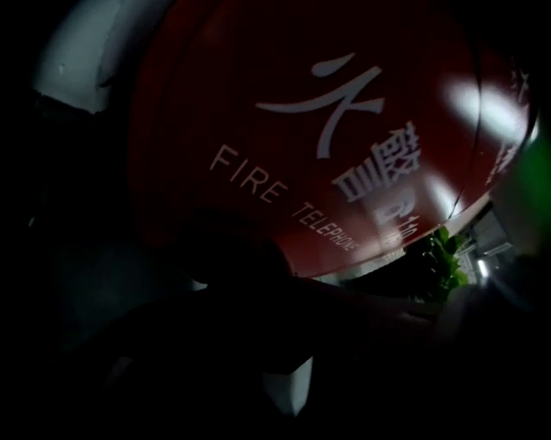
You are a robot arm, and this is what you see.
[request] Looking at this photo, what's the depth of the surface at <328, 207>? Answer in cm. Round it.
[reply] 9
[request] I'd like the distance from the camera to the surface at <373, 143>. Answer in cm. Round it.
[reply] 5
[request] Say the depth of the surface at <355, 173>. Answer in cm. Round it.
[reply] 7
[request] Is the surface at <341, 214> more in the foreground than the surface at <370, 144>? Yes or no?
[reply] no
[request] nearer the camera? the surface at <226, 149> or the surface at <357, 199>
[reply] surface at <226, 149>
